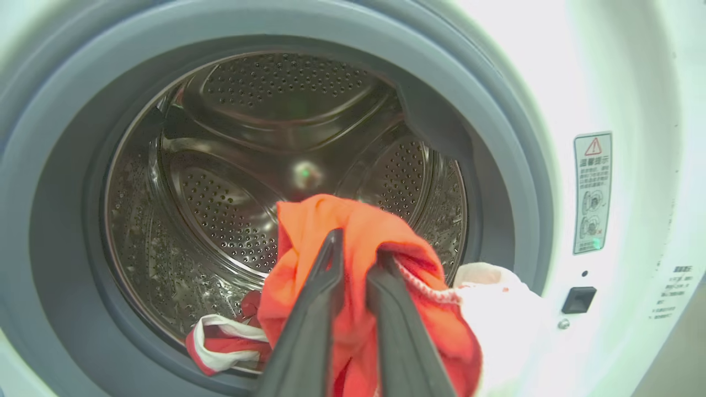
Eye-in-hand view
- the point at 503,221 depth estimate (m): 0.17
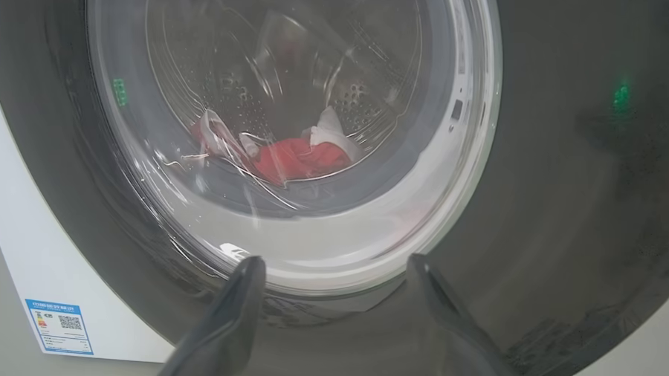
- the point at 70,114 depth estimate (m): 0.32
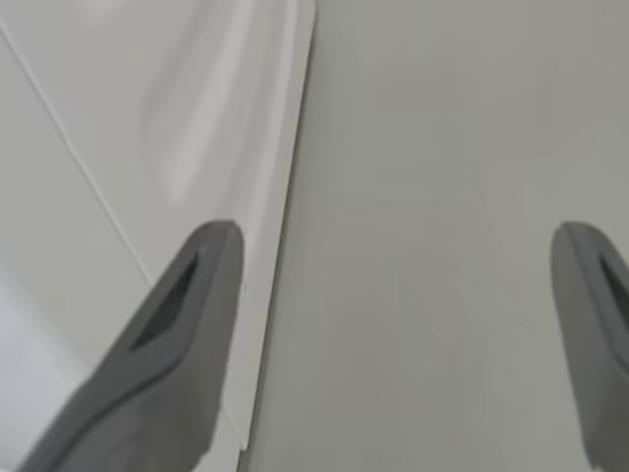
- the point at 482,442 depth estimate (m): 0.43
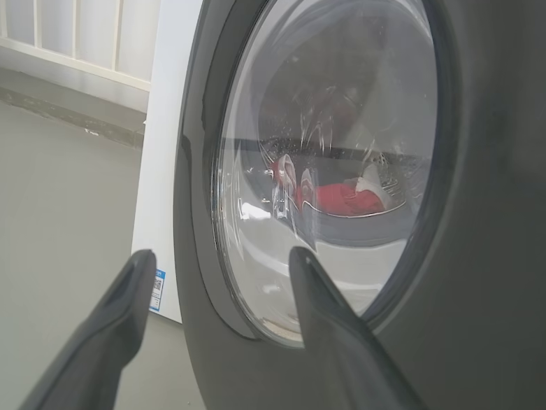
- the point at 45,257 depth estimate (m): 0.76
